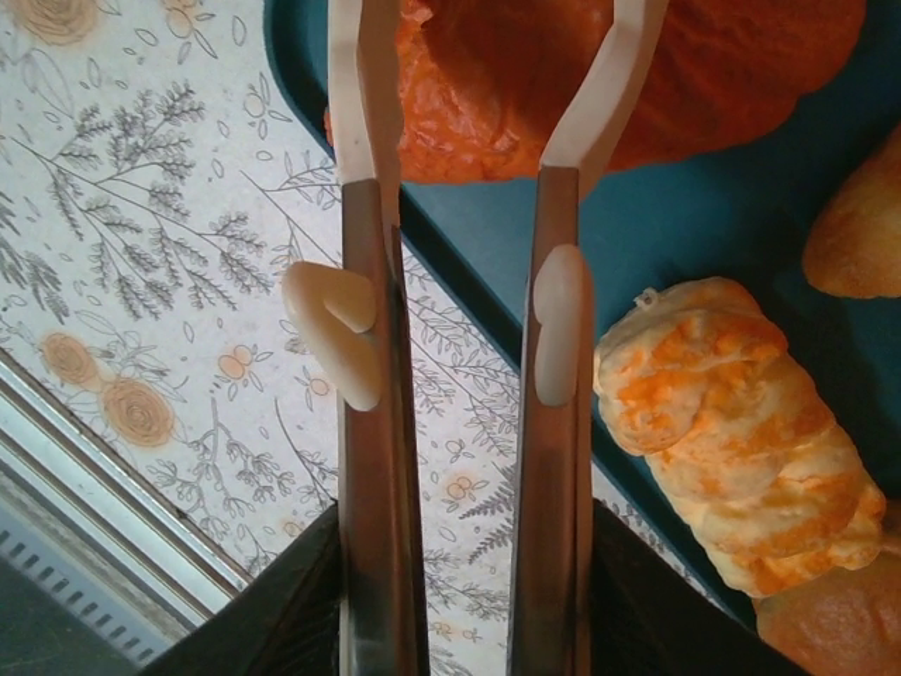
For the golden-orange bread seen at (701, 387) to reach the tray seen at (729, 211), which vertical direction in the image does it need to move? up
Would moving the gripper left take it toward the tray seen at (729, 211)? Nope
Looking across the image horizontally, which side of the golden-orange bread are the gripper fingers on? left
